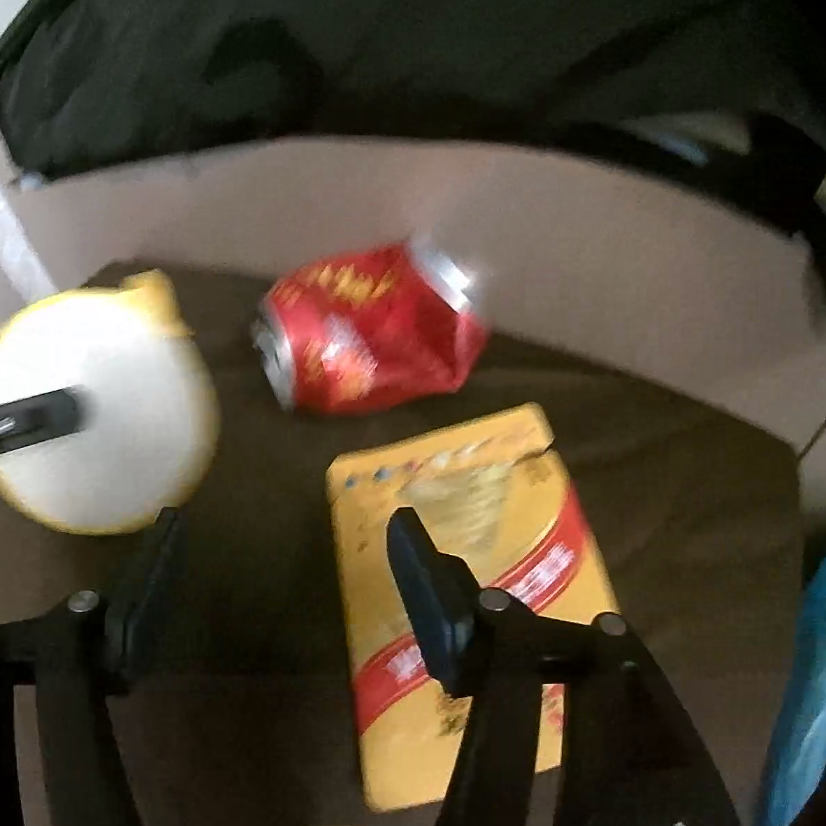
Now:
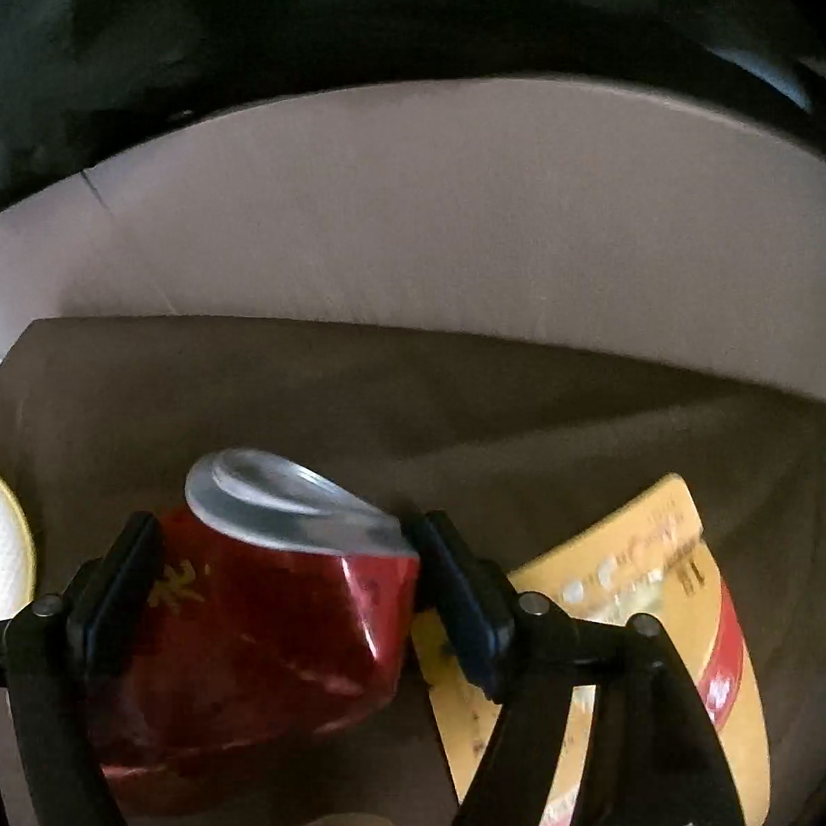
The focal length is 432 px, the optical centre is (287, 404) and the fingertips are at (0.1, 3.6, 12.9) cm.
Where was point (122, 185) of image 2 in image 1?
[208, 171]
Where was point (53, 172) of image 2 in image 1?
[165, 150]
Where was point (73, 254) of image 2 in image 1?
[156, 214]
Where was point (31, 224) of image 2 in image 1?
[126, 183]
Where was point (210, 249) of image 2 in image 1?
[261, 228]
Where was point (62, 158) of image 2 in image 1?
[176, 143]
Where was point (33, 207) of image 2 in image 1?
[134, 170]
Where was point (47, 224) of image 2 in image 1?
[140, 186]
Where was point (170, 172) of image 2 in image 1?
[246, 169]
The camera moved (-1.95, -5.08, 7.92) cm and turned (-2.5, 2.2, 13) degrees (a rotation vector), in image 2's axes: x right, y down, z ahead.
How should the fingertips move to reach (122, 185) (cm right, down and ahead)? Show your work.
In image 1: (208, 171)
Lens distortion: too large to triangulate
Depth by eye ≈ 16.9 cm
Right of the camera ≈ -7.5 cm
Down from the camera ≈ -10.0 cm
From the fingertips = (right, down, depth) − fingertips = (-7.5, -10.0, 16.9) − (0.1, 3.6, 12.9) = (-7.6, -13.6, 4.0) cm
Between the fingers? no
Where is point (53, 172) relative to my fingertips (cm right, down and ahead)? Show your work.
In image 1: (165, 150)
Lens distortion: too large to triangulate
Depth by eye ≈ 16.1 cm
Right of the camera ≈ -11.1 cm
Down from the camera ≈ -11.0 cm
From the fingertips = (right, down, depth) − fingertips = (-11.1, -11.0, 16.1) − (0.1, 3.6, 12.9) = (-11.2, -14.6, 3.2) cm
Between the fingers? no
